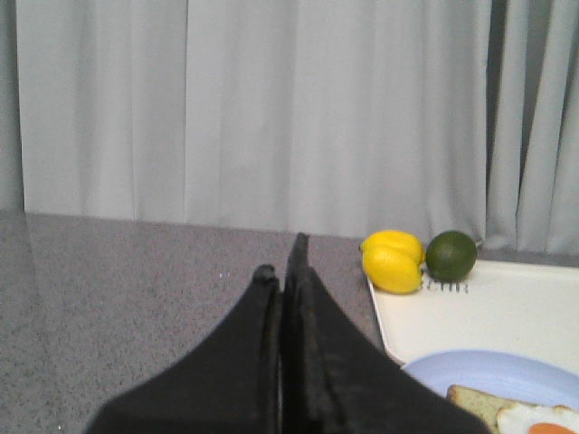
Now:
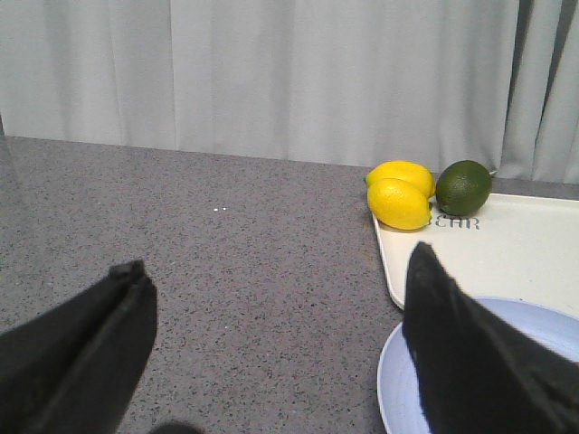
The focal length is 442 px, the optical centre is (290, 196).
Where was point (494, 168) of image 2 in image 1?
[480, 239]
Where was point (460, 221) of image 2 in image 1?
[449, 285]
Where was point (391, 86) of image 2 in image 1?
[380, 164]
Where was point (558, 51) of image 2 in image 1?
[527, 134]
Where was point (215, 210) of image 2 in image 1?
[220, 275]
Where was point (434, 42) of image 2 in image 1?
[416, 126]
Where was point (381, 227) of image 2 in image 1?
[376, 291]
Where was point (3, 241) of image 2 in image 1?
[23, 304]
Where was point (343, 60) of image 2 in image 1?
[336, 142]
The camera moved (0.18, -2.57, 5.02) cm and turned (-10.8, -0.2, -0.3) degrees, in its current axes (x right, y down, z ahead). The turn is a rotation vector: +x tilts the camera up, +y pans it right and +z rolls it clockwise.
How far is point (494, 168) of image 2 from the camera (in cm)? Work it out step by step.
Same point in image 1: (480, 239)
Lens distortion: small
With the camera's turn undone = (480, 239) rotated by (10.8, 0.2, 0.3) degrees = (482, 156)
Shift in x = 482 - 494 = -12 px
Pixels from centre = 482 - 290 = 192 px
Depth = (focal length · move right - pixels from centre · move ahead) / shift = (442 · 0.18 - 192 · 5.02) / (-12) = (79.56 - 963.84) / (-12) = -884.28 / (-12) = 73.7 cm
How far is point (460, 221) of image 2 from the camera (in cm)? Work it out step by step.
Same point in image 1: (449, 285)
Lens distortion: small
With the camera's turn undone = (449, 285) rotated by (10.8, 0.2, 0.3) degrees = (447, 201)
Shift in y = 201 - 221 = -20 px
Pixels from centre = 201 - 196 = 5 px
Depth = (focal length · move down - pixels from centre · move ahead) / shift = (442 · (-2.57) - 5 · 5.02) / (-20) = (-1135.94 - 25.1) / (-20) = -1161.04 / (-20) = 58.1 cm
